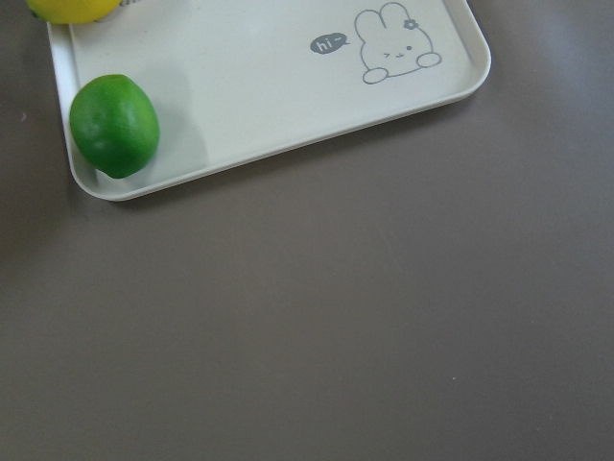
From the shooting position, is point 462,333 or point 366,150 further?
point 366,150

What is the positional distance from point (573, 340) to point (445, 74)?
199mm

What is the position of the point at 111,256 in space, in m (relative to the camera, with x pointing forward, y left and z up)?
(0.309, 0.136, -0.016)

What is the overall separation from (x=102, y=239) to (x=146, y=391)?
10.9 centimetres

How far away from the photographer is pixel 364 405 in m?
0.28

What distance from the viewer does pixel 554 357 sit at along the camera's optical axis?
27.4 cm

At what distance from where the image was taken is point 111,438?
0.28 metres

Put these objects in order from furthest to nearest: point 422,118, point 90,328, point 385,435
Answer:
point 422,118, point 90,328, point 385,435

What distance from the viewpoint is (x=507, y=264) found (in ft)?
0.95

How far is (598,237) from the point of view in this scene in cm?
29.1

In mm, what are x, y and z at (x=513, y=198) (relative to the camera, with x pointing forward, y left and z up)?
(301, -139, 23)

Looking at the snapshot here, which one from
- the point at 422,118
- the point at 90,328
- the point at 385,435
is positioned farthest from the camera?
the point at 422,118

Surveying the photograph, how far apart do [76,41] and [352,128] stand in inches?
9.16

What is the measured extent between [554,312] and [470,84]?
0.545 feet

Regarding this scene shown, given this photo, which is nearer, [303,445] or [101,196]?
[303,445]

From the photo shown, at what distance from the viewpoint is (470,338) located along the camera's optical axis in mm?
280

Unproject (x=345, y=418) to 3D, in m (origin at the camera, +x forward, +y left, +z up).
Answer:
(0.274, -0.024, -0.113)

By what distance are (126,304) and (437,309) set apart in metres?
0.21

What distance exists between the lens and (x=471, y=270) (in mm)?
291

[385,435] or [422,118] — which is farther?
[422,118]

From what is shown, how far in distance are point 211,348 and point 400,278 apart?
0.13 m

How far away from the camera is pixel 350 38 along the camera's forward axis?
0.34m

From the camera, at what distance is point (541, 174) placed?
30.4 centimetres
